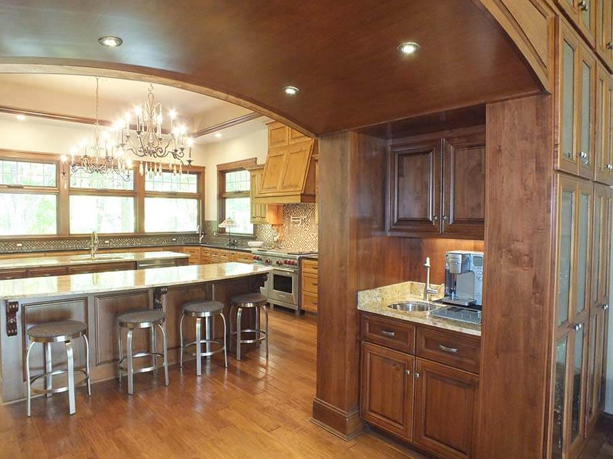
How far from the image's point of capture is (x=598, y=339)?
2.69 metres

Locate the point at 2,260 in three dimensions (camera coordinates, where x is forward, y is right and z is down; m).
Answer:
(5.85, -4.56, 0.47)

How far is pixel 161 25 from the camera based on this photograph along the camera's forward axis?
1.53m

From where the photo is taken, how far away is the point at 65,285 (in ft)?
11.0

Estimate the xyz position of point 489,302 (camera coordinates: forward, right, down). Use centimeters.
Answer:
(210, 99, 39)

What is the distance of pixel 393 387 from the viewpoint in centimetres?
258

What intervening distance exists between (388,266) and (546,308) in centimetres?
123

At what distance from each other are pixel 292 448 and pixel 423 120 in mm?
2293

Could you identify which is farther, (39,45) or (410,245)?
(410,245)

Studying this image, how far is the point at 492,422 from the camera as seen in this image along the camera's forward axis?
2.08m

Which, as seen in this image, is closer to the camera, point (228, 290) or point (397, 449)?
point (397, 449)

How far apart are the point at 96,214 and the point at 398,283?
269 inches

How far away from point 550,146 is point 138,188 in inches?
309

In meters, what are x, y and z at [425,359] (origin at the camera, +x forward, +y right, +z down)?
(2.39, 0.73, 0.80)

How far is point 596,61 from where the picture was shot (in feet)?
7.78

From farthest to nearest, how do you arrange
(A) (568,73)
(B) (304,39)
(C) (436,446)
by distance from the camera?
(C) (436,446) → (A) (568,73) → (B) (304,39)

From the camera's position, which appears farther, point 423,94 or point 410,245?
point 410,245

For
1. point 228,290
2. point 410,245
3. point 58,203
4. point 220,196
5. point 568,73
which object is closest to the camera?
point 568,73

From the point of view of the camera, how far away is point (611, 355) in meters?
2.96

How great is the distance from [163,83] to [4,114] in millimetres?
5986

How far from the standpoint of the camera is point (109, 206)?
7918 mm

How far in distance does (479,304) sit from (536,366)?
732 millimetres

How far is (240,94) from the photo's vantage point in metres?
2.31
